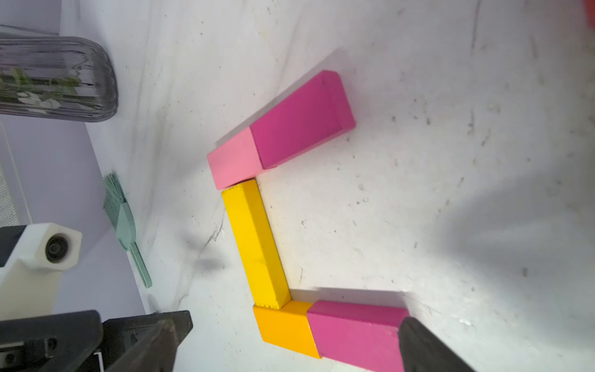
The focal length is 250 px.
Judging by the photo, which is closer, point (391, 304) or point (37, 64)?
point (391, 304)

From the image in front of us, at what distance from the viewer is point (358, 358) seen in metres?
0.143

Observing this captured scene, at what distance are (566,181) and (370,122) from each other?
0.236ft

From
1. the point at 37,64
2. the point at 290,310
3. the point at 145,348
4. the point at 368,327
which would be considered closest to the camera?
the point at 145,348

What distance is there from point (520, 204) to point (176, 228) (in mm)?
317

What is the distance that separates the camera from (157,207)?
333 millimetres

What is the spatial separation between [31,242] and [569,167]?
302 mm

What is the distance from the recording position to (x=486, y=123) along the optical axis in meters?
0.099

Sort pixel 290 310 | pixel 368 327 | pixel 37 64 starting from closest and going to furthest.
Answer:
pixel 368 327
pixel 290 310
pixel 37 64

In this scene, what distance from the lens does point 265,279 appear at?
18.3cm

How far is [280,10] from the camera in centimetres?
14.6

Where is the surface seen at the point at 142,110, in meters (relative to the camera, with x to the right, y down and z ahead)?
(-0.191, -0.086, 0.298)

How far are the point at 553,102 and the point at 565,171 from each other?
2.2cm

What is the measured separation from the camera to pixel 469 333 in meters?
0.117

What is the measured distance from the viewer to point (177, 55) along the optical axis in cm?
22.3

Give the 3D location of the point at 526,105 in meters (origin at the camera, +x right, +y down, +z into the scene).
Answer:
(0.079, -0.026, 0.091)

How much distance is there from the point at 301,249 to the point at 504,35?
14.0 centimetres

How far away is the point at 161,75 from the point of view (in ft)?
0.819

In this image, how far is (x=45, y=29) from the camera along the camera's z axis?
0.485 m

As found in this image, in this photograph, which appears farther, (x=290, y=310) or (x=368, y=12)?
(x=290, y=310)

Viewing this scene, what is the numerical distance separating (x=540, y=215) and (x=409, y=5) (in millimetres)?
91

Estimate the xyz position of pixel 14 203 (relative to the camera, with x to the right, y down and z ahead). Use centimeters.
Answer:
(-44.2, 2.6, 36.6)

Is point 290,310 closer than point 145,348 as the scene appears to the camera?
No
